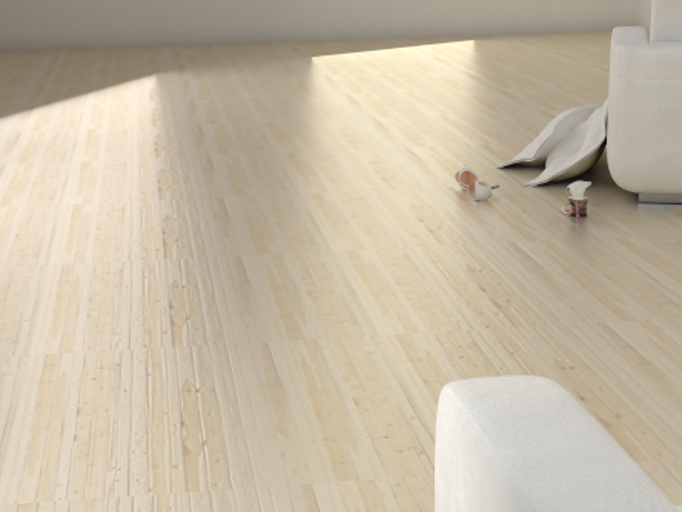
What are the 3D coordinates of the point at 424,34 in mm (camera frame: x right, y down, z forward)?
(677, -1793, 11117)

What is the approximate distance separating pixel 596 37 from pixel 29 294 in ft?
25.1

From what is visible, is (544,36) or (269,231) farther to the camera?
(544,36)

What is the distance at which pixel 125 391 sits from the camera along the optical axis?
316 centimetres

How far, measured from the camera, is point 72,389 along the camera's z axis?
3175mm

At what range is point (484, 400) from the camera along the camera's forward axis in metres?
1.48

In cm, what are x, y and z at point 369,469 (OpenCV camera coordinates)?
(6, 43, 271)

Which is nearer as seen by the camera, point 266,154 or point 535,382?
point 535,382

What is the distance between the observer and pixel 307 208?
5.02 meters

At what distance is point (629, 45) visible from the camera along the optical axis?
4.83 meters

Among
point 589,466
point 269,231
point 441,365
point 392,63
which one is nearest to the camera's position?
point 589,466

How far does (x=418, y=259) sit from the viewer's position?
4294 mm

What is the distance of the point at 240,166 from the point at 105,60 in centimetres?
434

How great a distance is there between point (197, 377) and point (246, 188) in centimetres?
221

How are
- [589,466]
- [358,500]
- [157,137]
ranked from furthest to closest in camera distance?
[157,137], [358,500], [589,466]

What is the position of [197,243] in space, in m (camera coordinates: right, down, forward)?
(-0.48, -0.04, 4.53)

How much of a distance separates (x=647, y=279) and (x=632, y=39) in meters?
1.31

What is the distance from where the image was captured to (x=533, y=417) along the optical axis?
4.68 feet

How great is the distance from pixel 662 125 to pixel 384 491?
8.59 ft

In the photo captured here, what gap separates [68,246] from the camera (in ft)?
14.8

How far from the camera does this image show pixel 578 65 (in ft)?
29.8

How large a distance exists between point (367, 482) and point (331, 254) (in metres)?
1.77

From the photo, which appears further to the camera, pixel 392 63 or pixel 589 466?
pixel 392 63
